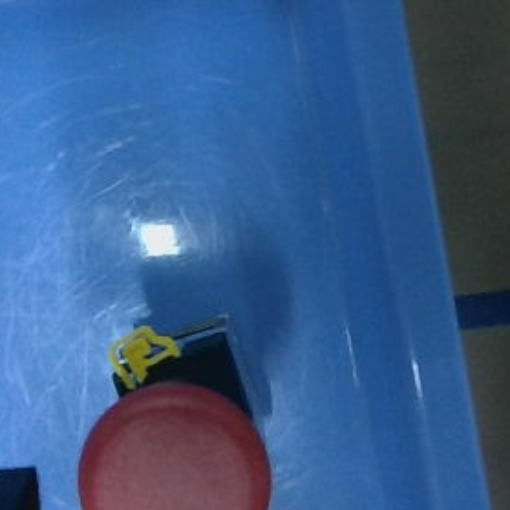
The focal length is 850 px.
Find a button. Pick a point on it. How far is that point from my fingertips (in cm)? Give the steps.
Where the fingertips would meet: at (291, 482), depth ≈ 16.0 cm
Button: at (174, 467), depth ≈ 16.3 cm
Forward = object depth − fingertip depth = 16.3 − 16.0 = 0.3 cm
Right of the fingertips ≈ -2.2 cm
Down from the fingertips ≈ -0.2 cm
Total distance = √(forward² + right² + down²) = √(0.3² + (-2.2)² + (-0.2)²) = 2.2 cm
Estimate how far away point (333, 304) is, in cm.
23.6
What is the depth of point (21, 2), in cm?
23.7
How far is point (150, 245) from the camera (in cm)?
23.8
